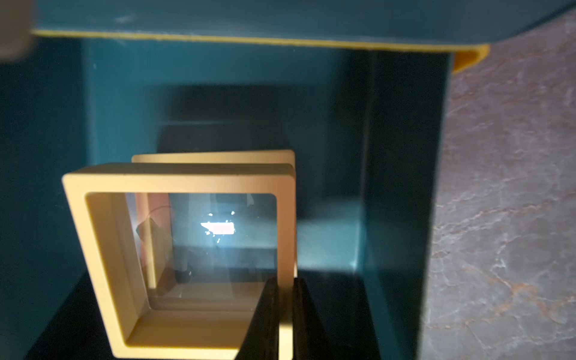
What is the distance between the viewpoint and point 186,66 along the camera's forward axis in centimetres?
12.4

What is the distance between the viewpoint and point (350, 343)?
0.454 ft

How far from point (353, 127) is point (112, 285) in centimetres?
14.6

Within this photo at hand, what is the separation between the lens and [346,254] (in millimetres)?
133

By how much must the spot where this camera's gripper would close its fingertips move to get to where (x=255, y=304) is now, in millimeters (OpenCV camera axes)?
(-17, 17, 20)

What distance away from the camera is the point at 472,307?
0.137 m

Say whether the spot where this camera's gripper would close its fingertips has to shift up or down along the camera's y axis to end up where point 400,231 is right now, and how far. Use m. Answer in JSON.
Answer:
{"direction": "up", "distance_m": 0.028}

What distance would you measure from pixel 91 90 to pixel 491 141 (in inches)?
10.10

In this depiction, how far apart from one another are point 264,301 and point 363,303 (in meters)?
0.084

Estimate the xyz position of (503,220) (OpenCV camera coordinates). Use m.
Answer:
(0.145, 0.027, 0.133)

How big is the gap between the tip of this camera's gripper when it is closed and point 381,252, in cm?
5.4

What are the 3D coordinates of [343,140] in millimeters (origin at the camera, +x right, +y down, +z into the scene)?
(37, -21, 127)

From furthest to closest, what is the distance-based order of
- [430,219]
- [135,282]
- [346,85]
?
1. [346,85]
2. [135,282]
3. [430,219]

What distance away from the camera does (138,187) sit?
7.4 centimetres

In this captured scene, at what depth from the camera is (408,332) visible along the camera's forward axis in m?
0.081

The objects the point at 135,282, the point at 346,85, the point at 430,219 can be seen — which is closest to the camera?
the point at 430,219

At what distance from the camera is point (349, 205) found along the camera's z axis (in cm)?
13.0

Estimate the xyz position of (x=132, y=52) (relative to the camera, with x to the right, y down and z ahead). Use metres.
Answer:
(-0.094, -0.072, 0.124)

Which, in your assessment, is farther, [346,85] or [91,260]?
[346,85]

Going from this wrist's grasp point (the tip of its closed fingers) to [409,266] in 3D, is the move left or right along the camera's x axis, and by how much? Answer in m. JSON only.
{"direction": "right", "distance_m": 0.050}

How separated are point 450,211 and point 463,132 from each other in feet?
0.158

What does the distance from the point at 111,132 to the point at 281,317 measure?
0.477 feet

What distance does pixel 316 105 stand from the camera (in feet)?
0.411

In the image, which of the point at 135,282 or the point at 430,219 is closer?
the point at 430,219

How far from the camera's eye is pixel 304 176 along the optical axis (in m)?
0.129

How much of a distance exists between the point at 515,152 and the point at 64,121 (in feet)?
0.903

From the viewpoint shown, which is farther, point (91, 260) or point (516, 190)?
point (516, 190)
